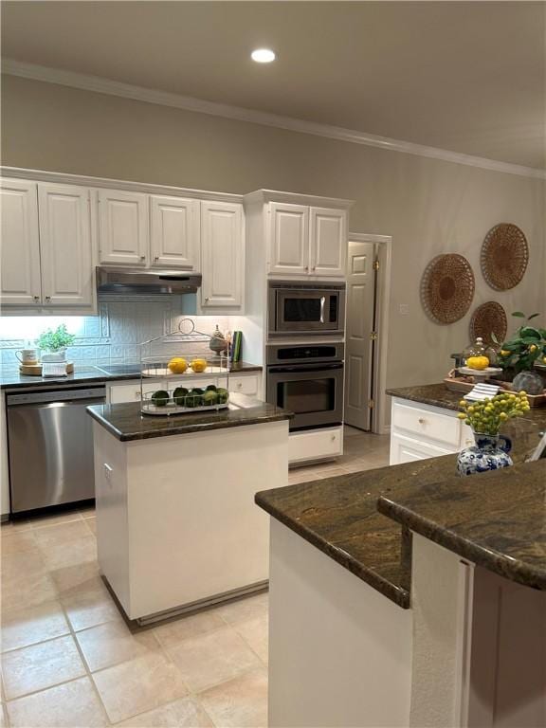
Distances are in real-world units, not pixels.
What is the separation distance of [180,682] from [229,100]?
13.6 feet

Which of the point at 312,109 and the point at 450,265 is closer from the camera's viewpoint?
the point at 312,109

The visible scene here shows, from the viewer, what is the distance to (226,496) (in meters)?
2.52

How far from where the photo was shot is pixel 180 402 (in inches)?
101

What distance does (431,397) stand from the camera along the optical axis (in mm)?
2842

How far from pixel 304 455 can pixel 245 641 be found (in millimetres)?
2312

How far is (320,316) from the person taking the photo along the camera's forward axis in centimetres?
457

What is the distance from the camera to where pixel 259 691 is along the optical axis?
204 centimetres

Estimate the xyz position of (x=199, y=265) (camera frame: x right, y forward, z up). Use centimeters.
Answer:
(-59, 431, 79)

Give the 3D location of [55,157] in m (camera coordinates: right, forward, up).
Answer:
(-1.61, 3.95, 1.53)

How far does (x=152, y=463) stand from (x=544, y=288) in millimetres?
6224

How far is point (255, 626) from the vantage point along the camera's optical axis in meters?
2.45

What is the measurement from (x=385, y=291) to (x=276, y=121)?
2.00 meters

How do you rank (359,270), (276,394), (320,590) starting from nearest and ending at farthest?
1. (320,590)
2. (276,394)
3. (359,270)

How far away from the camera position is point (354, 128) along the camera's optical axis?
510 cm

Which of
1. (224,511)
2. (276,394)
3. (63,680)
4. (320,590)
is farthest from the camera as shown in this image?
(276,394)

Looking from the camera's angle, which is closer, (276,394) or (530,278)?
(276,394)

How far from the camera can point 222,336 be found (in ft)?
15.1

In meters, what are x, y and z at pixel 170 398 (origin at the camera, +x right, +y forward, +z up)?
(-0.50, 2.58, -0.17)

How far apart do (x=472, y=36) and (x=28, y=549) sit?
413 centimetres

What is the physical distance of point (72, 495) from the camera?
3678 mm

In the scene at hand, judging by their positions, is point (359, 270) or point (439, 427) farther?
point (359, 270)

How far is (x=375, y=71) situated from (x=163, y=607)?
146 inches
